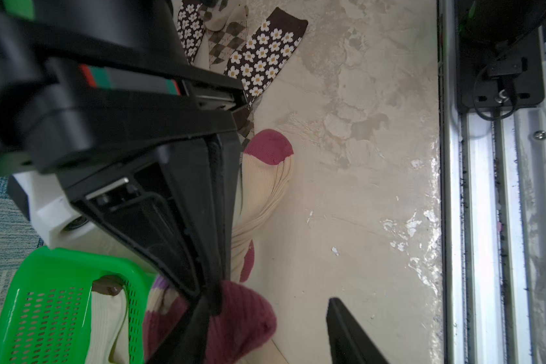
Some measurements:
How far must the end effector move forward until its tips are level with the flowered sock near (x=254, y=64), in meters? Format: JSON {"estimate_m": 0.34}
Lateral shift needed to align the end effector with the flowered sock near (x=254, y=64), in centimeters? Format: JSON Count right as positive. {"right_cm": -3}
